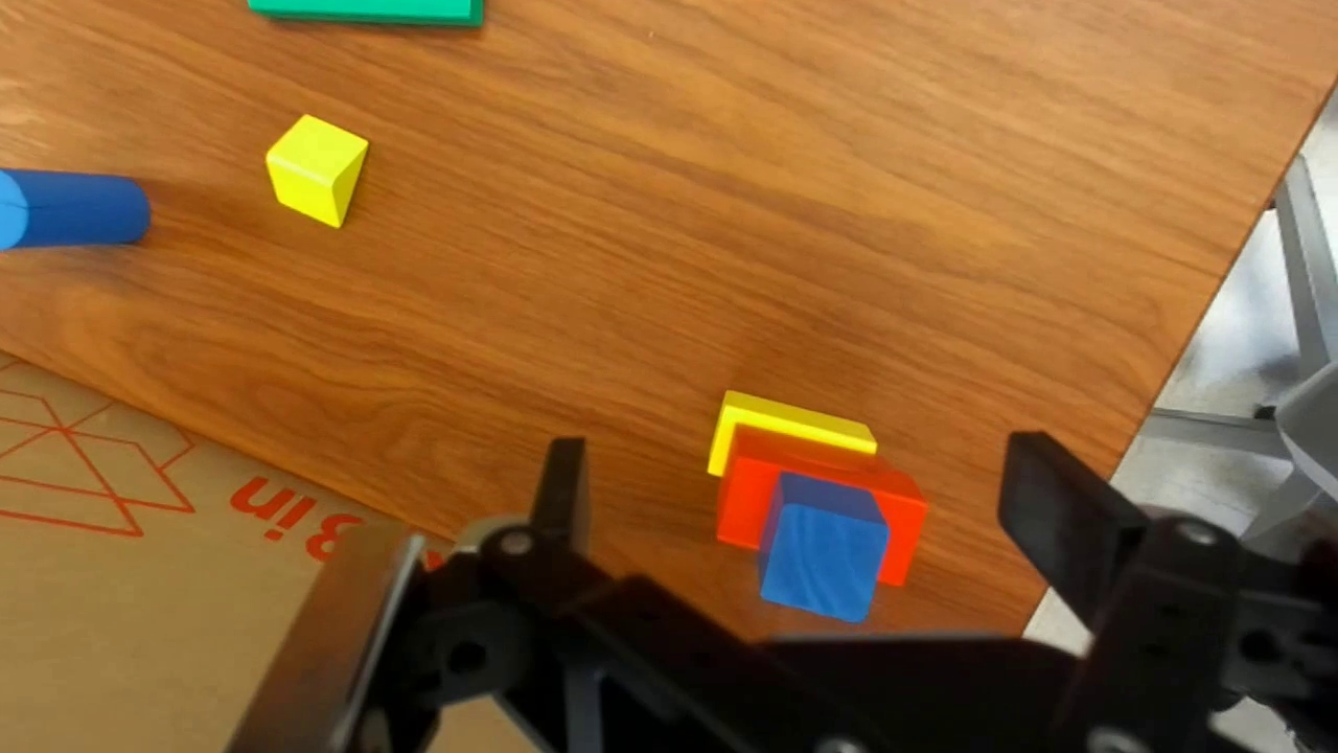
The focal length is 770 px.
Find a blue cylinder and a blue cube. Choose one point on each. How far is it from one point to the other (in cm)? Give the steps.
Blue cylinder: at (63, 207), depth: about 29.2 cm
Blue cube: at (824, 534), depth: about 20.9 cm
Gap across the image: about 29.3 cm
Depth gap = 29.2 - 20.9 = 8.3 cm
Total distance = sqrt(gap across the image^2 + depth gap^2) = sqrt(29.3^2 + 8.3^2) = 30.5 cm
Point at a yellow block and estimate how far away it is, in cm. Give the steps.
Pixel: (314, 160)
Edge pixels: (295, 209), (331, 124)
Apparent size = sqrt((331 - 295)^2 + (209 - 124)^2) = 92 px
Physical size: about 3.8 cm
Depth = focal length * physical size / apparent size = 770 * 3.8 / 92 = 31.8 cm
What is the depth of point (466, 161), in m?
0.32
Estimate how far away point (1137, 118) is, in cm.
28.6
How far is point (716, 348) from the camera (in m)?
0.32
